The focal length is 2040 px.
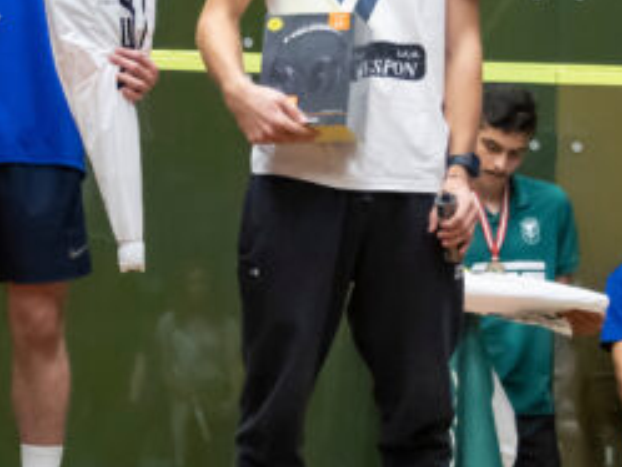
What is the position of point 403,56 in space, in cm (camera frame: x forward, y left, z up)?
(370, -16, 32)

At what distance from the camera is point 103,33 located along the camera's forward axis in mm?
3852

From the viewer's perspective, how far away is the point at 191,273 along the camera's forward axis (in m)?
5.53

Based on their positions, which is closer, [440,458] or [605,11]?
[440,458]

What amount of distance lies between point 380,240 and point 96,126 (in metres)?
0.60

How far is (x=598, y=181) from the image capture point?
583 centimetres

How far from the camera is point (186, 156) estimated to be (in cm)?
555

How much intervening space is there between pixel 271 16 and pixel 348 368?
2078 mm

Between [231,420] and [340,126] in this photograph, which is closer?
[340,126]

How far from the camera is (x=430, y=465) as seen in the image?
3.79m

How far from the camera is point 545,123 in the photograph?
5.79 meters

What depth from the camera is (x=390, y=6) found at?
12.2 feet

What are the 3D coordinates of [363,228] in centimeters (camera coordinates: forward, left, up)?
(369, -9, 1)

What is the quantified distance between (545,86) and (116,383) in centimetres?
146

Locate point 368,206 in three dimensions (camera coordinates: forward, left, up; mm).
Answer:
(3682, -101, 49)

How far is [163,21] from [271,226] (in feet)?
6.57

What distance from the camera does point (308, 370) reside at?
12.0 feet

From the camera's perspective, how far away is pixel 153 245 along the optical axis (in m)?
5.52

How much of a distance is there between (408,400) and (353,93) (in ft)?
1.87

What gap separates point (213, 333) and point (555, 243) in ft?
3.08
